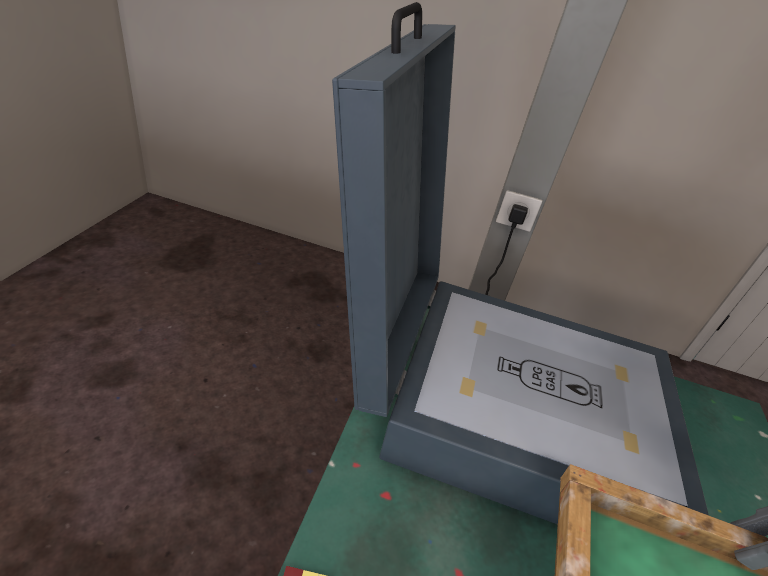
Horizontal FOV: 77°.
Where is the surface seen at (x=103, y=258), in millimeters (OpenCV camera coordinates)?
(-1285, -135, 2211)

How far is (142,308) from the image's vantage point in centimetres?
200.5

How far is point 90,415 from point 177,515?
0.485 metres

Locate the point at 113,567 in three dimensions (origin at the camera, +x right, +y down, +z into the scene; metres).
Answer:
(-0.709, 0.733, 1.265)

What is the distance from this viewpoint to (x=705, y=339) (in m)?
2.208

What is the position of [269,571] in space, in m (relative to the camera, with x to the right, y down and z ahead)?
(-0.312, 0.773, 1.316)

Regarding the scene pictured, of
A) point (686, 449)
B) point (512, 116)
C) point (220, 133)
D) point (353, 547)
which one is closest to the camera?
point (353, 547)

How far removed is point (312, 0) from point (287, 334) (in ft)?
4.379

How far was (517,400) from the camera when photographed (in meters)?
0.737

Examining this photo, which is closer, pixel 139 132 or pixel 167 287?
pixel 167 287

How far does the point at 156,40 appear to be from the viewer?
2180 millimetres

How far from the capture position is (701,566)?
54.8cm

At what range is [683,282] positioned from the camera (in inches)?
82.66

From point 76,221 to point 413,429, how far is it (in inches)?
88.96

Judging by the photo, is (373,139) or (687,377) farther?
(687,377)

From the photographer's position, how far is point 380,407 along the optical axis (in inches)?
26.09

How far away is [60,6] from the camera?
188.6 centimetres

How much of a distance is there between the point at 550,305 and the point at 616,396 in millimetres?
1646

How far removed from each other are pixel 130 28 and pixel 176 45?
233 mm

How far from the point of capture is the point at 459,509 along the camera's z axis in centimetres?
69.3

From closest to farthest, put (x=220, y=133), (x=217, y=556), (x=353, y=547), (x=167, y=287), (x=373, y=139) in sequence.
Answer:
(x=373, y=139) → (x=353, y=547) → (x=217, y=556) → (x=167, y=287) → (x=220, y=133)

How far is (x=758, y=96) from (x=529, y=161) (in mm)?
1192

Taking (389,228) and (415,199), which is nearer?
(389,228)
